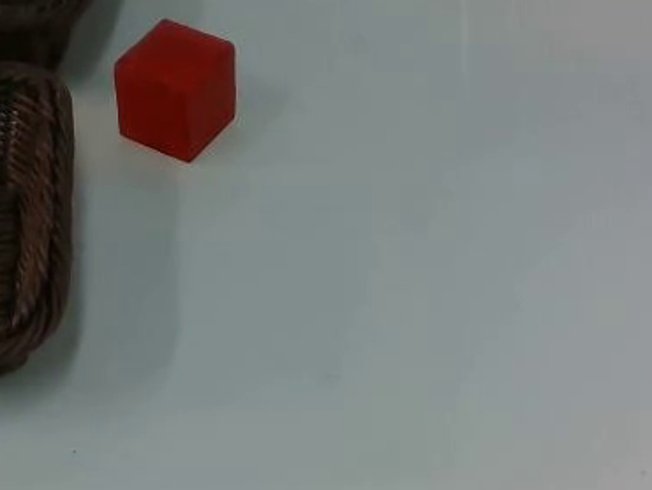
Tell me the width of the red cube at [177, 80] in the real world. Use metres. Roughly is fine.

about 0.07m

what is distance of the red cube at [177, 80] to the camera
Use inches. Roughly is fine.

about 22in

